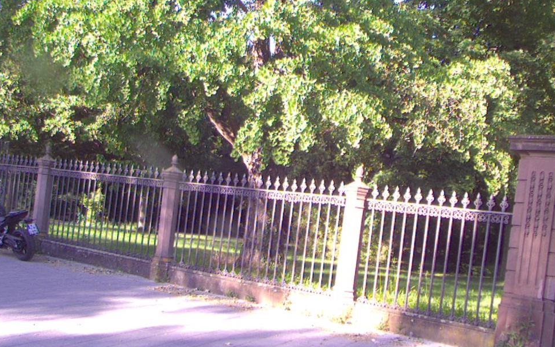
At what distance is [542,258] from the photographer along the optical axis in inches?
269

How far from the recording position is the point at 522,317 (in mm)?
6807

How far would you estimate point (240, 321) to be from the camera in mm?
7653

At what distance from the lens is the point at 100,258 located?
11053mm

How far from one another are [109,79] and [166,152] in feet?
68.5

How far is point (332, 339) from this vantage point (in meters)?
7.13

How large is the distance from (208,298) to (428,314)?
3.50 metres

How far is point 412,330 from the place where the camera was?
301 inches

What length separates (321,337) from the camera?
7.15 m

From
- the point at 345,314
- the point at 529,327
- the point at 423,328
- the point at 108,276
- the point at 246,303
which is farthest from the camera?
the point at 108,276

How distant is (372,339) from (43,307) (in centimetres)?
438

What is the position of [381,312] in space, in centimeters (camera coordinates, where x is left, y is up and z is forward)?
(-149, -192, 794)

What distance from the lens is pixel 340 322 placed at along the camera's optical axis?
26.5ft

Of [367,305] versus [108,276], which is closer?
[367,305]

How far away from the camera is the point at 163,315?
760 centimetres

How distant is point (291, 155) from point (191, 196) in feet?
6.44

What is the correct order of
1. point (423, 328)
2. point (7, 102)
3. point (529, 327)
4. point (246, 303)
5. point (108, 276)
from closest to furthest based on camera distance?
point (529, 327) < point (423, 328) < point (246, 303) < point (108, 276) < point (7, 102)

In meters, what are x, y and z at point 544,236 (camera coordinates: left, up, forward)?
(-3.28, -0.74, 6.86)

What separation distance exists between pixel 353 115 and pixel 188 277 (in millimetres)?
3913

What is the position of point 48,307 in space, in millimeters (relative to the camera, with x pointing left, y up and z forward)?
(3057, -1722, 7489)

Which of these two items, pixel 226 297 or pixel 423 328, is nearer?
pixel 423 328

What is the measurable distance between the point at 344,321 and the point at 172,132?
829 inches
